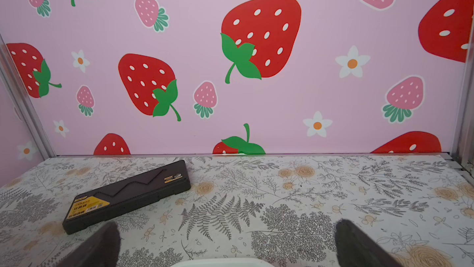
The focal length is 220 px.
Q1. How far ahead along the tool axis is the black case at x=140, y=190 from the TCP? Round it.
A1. about 11 inches

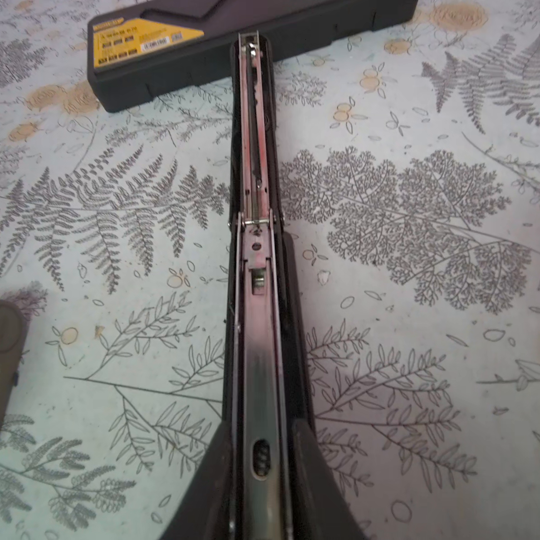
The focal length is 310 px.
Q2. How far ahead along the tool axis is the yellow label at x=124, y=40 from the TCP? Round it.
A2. about 8 inches

